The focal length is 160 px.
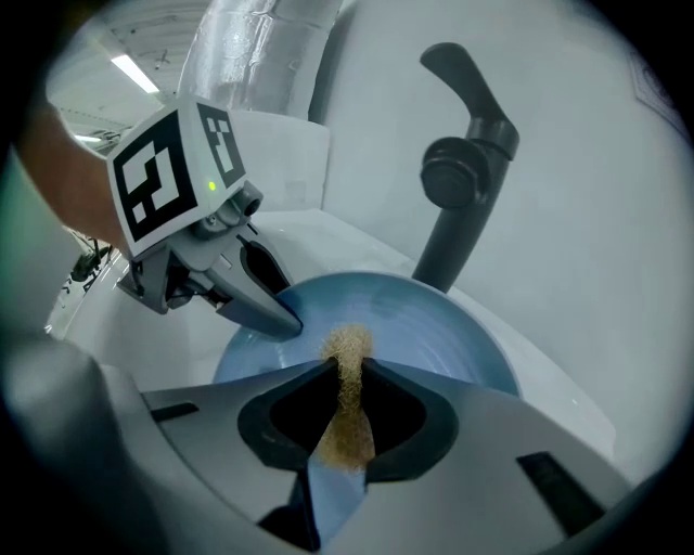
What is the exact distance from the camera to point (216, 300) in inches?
3.93

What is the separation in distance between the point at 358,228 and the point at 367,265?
6.60 inches

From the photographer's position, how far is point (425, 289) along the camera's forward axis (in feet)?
0.378

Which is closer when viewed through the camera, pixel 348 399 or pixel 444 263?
pixel 348 399

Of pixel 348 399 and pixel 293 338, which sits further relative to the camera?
pixel 293 338

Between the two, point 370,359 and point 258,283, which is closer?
point 370,359

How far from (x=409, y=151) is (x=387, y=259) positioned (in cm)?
20.0

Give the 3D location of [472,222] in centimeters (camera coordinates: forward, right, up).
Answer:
(10.4, 9.3, 4.2)

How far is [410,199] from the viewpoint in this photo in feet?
0.861

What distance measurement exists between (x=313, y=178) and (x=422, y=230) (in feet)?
1.066

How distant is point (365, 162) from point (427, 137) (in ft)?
0.471

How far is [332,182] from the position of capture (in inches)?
15.91

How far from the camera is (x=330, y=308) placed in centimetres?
15.0

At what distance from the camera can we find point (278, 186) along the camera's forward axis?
36.1 centimetres

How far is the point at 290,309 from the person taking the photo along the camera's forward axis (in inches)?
5.88

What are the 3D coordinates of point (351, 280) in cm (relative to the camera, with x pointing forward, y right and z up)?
(13.9, 0.2, -0.2)

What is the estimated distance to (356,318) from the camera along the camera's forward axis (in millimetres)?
141

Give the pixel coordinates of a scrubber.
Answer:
(349,431)
